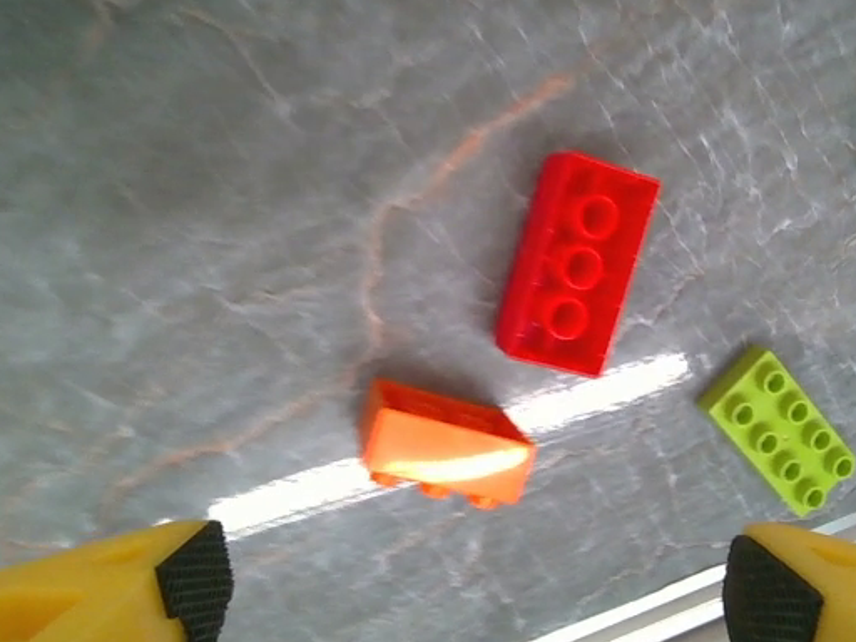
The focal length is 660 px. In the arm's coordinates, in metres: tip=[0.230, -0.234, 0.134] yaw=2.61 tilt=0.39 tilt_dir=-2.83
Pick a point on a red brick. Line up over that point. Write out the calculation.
Red brick: at (577, 259)
Spot straight below the gripper: (378, 359)
Error right in the picture ≈ 0.059 m
Error up in the picture ≈ 0.031 m
Picture right, in the arm's axes = (cos(yaw), sin(yaw)) = (cos(2.61), sin(2.61)) = (-0.862, 0.507)
Picture up, in the arm's axes = (-sin(yaw), cos(yaw)) = (-0.507, -0.862)
Move = error right × picture right + error up × picture up = 0.059 × (-0.862, 0.507) + 0.031 × (-0.507, -0.862) = (-0.067, 0.003) m
Target = tip + move = (0.230, -0.234) + (-0.067, 0.003) = (0.163, -0.231) m
Length of the move = √((-0.067)² + 0.003²) = 0.067 m
Lined up before the move (within 0.02 m)? 0.067 ≥ 0.02, so no
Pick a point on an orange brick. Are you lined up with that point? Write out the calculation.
Orange brick: at (443, 445)
Spot straight below the gripper: (378, 359)
Error right in the picture ≈ 0.015 m
Error up in the picture ≈ -0.019 m
Picture right, in the arm's axes = (cos(yaw), sin(yaw)) = (cos(2.61), sin(2.61)) = (-0.862, 0.507)
Picture up, in the arm's axes = (-sin(yaw), cos(yaw)) = (-0.507, -0.862)
Move = error right × picture right + error up × picture up = 0.015 × (-0.862, 0.507) + (-0.019) × (-0.507, -0.862) = (-0.003, 0.024) m
Target = tip + move = (0.230, -0.234) + (-0.003, 0.024) = (0.227, -0.210) m
Length of the move = √((-0.003)² + 0.024²) = 0.024 m
Lined up (within 0.02 m)? 0.024 ≥ 0.02, so no
